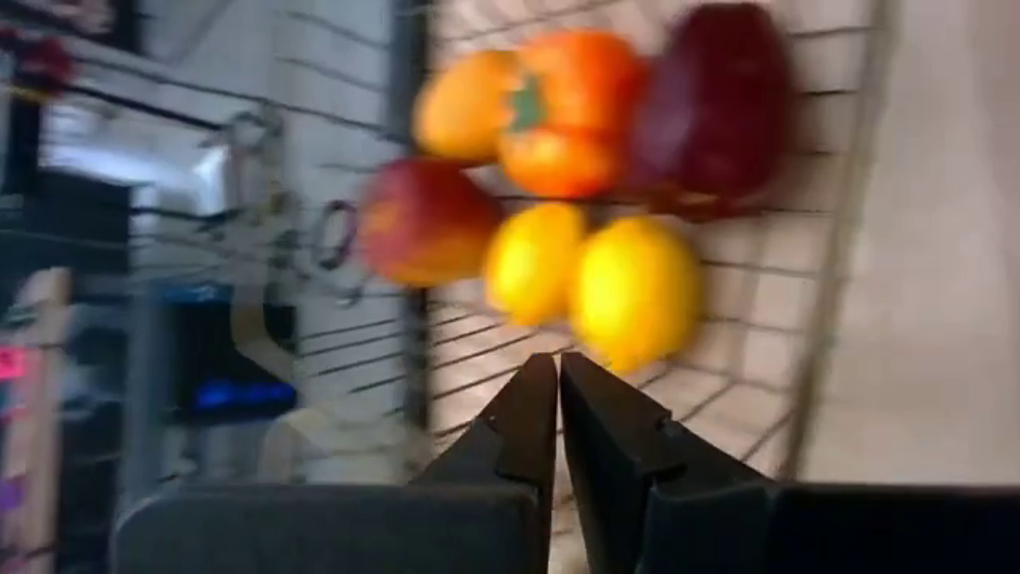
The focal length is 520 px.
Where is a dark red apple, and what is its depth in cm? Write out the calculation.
Pixel: (713, 118)
Opposite edges: (648, 88), (790, 135)
Size in the image = sqrt((790 - 648)**2 + (135 - 88)**2) = 150 px
True size ~ 5.5 cm
Depth = focal length * true size / size in the image = 520 * 5.5 / 150 = 19.1 cm
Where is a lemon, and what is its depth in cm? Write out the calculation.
Pixel: (635, 311)
Opposite edges: (607, 227), (662, 358)
Size in the image = sqrt((662 - 607)**2 + (358 - 227)**2) = 142 px
True size ~ 6.1 cm
Depth = focal length * true size / size in the image = 520 * 6.1 / 142 = 22.3 cm
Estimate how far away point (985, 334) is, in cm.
17.3
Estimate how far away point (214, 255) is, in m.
2.891
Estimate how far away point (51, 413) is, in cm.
193.1
